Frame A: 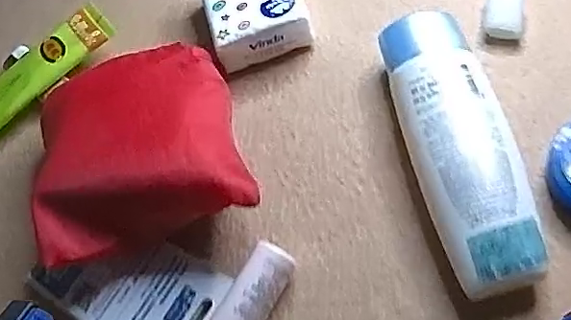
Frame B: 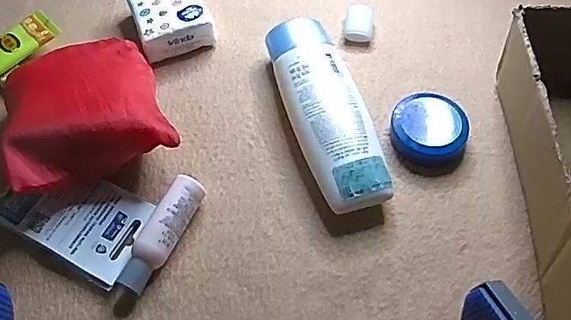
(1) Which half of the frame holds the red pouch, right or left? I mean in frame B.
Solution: Left.
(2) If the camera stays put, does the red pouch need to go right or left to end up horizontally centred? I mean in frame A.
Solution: Right.
